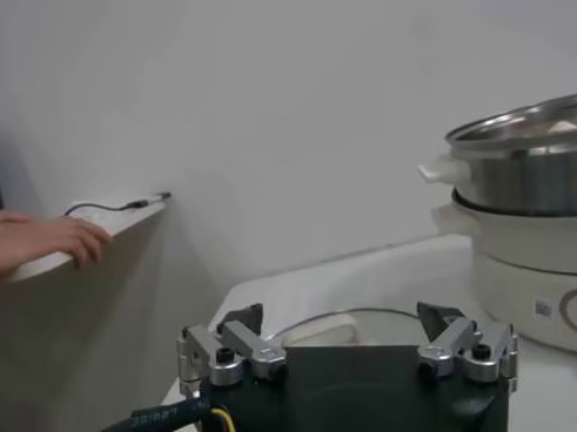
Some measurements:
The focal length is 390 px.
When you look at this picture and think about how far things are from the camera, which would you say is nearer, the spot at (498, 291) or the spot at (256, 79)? the spot at (498, 291)
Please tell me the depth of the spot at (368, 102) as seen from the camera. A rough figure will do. 709 millimetres
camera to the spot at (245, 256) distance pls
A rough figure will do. 832 millimetres
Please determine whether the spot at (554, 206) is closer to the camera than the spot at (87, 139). yes
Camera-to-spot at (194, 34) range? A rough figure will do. 731 millimetres
